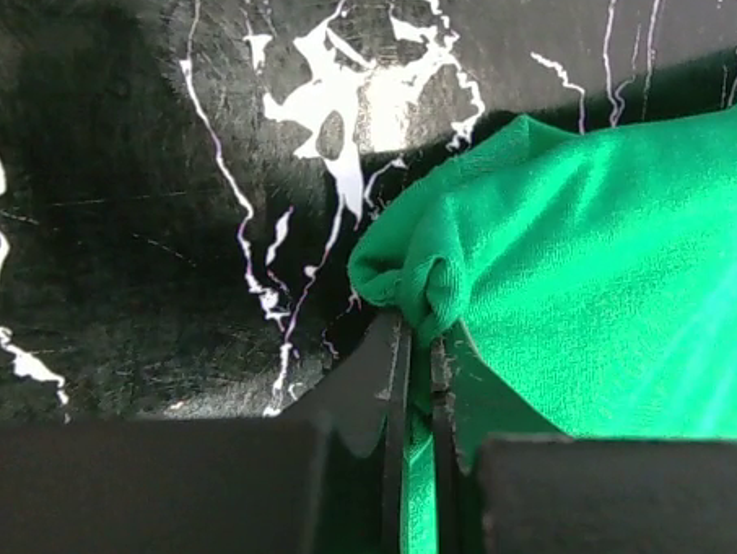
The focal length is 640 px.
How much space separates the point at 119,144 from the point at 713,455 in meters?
0.10

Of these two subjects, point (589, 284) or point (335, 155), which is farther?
point (589, 284)

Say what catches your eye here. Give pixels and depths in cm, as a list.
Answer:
- green cloth [674, 285]: 17.4 cm

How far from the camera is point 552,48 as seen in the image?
0.14 meters

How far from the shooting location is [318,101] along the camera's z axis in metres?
0.12

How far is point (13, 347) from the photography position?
0.12 metres

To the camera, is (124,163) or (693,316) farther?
(693,316)

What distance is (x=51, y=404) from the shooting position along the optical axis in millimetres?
123

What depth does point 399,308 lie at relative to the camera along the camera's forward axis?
0.431 ft

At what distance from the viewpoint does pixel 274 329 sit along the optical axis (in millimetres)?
139

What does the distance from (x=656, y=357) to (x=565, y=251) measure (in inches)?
2.44

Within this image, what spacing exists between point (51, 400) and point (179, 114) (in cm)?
5.7

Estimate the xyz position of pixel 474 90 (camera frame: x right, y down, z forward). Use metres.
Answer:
(0.024, -0.042, 0.139)

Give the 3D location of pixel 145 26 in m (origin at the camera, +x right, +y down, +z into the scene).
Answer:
(-0.036, -0.041, 0.105)

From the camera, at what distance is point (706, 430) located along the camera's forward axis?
217 millimetres

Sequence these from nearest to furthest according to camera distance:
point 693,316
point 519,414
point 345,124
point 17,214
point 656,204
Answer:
point 519,414, point 17,214, point 345,124, point 656,204, point 693,316

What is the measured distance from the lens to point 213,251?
0.13 meters

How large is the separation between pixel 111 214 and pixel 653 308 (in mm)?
140
